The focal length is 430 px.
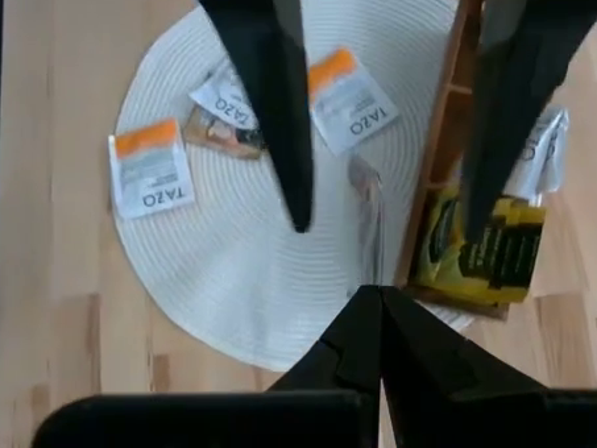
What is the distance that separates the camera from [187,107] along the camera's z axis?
1.288 ft

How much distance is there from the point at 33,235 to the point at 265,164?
0.696 feet

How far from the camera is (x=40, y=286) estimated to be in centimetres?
38.2

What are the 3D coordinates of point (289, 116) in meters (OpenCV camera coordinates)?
(-0.002, -0.026, 0.104)

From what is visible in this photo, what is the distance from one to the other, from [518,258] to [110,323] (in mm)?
320

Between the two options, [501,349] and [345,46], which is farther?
[345,46]

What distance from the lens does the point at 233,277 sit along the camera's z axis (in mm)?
355

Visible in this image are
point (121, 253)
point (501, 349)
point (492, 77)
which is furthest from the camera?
point (121, 253)

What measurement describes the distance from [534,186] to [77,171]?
0.374 metres

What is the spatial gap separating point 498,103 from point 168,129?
34.0 centimetres

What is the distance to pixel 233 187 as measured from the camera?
370 mm

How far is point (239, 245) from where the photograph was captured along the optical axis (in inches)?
14.14

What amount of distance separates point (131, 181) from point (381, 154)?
8.57 inches

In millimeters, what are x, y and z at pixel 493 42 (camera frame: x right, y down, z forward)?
(49, -46, 103)

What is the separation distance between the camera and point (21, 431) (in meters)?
0.361

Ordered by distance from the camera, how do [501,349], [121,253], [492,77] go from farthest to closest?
[121,253] > [501,349] > [492,77]

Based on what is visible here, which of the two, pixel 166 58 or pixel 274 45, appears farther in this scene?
pixel 166 58

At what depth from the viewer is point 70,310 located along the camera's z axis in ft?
1.227

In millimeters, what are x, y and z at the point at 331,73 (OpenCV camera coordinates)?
(30, -133, 377)

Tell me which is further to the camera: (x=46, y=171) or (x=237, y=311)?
(x=46, y=171)

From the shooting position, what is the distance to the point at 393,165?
35.3 cm

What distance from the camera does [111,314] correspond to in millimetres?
368

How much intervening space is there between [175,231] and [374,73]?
0.722 feet
